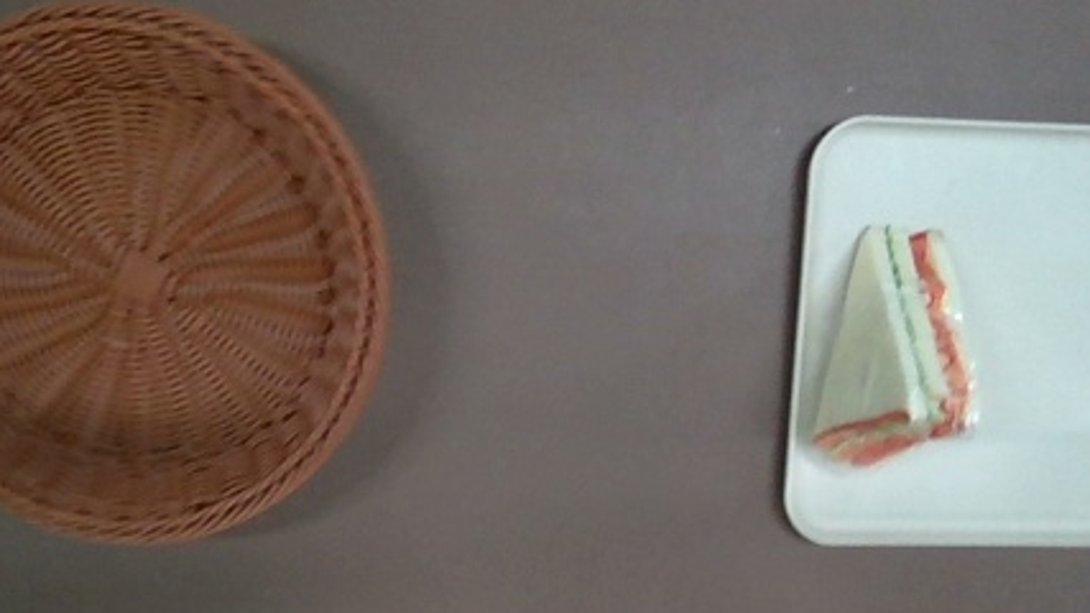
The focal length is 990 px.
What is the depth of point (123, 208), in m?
0.572
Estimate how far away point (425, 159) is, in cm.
58.9
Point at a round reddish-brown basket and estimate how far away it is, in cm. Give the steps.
Pixel: (116, 251)
Opposite edges: (117, 3), (117, 540)
Apparent size = 540 − 3 = 537 px
Actual size ≈ 29.3 cm
Depth = focal length × actual size / apparent size = 990 × 29.3 / 537 = 54.0 cm
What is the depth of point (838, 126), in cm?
59.5
